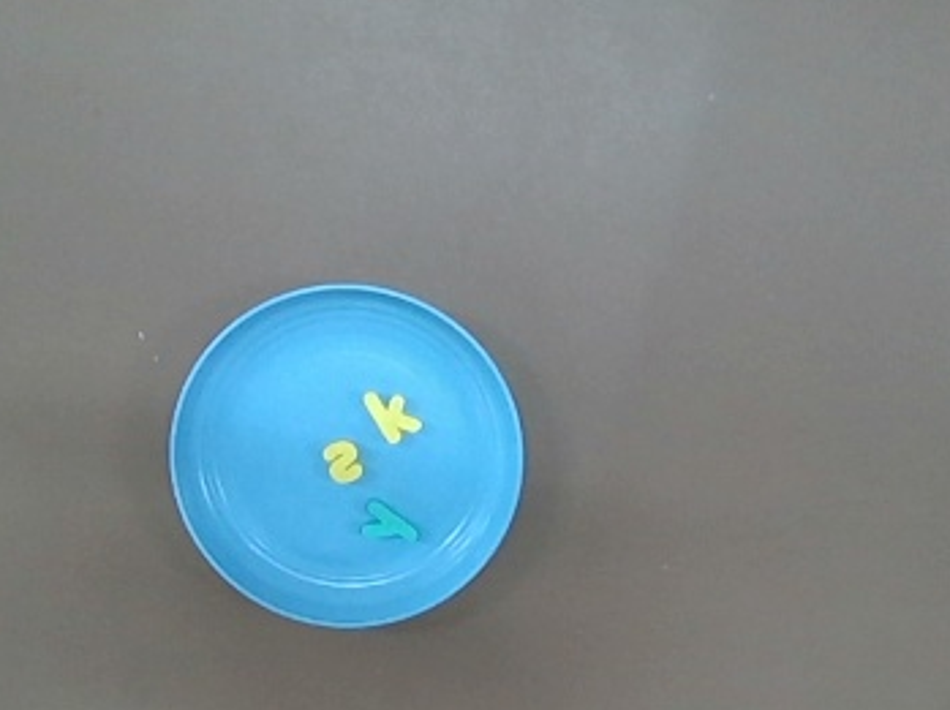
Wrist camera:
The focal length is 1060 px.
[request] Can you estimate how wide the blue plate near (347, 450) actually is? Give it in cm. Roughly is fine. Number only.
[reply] 20
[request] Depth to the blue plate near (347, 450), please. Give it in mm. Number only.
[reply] 607
